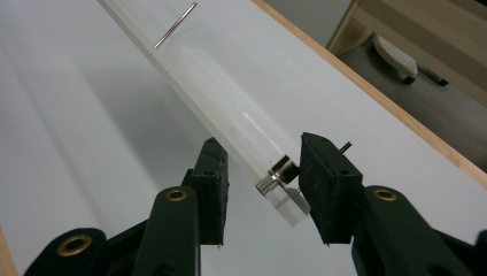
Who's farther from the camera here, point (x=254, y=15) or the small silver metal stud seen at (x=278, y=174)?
point (x=254, y=15)
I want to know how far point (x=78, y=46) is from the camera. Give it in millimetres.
341
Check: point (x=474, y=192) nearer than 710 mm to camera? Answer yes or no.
yes
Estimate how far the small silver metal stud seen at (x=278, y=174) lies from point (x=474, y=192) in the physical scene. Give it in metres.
0.418
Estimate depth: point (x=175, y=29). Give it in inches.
16.2
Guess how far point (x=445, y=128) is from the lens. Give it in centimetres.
146.8
